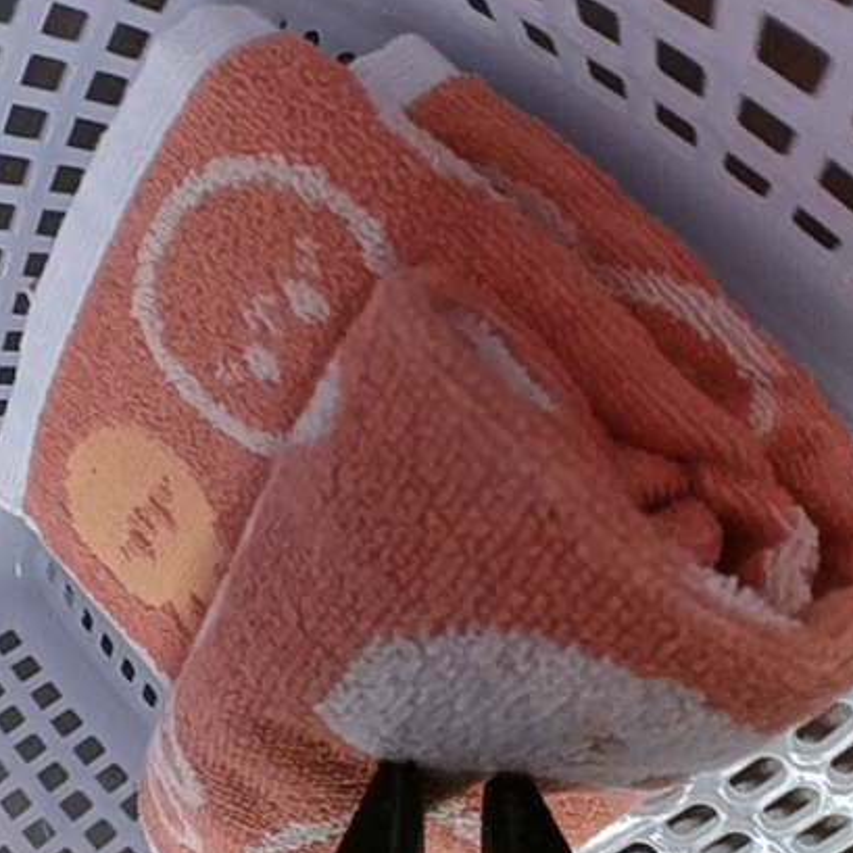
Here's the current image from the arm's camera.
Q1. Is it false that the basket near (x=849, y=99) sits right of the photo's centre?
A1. No.

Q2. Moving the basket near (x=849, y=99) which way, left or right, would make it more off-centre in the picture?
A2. Right.

